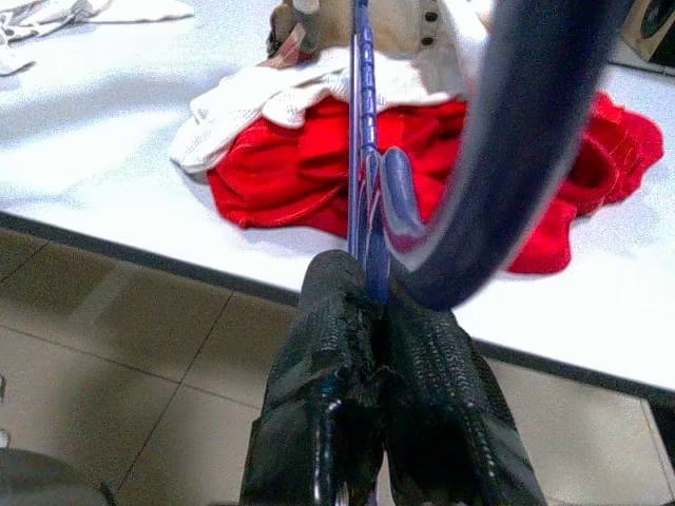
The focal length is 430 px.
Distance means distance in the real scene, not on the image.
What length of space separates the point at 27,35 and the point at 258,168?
41.2 centimetres

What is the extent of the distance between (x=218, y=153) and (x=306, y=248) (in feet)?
0.310

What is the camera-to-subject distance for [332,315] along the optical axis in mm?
67

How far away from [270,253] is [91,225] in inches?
4.72

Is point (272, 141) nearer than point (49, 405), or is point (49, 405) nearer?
point (272, 141)

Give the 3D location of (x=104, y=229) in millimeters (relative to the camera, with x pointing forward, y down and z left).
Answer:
(281, -13, 153)

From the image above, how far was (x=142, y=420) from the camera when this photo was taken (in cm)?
85.6

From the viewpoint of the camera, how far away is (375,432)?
6.1 cm

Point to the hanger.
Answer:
(361, 127)

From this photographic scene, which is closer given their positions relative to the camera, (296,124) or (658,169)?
(296,124)

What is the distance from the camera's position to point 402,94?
305mm

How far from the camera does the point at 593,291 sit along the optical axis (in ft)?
0.973

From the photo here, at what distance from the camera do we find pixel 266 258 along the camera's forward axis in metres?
0.281

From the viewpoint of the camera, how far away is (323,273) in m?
0.082

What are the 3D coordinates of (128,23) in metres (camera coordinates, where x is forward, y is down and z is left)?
(0.578, -0.306, 0.283)

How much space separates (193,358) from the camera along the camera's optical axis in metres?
0.954

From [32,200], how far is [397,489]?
32.5 centimetres

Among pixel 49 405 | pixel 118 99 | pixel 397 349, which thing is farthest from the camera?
pixel 49 405
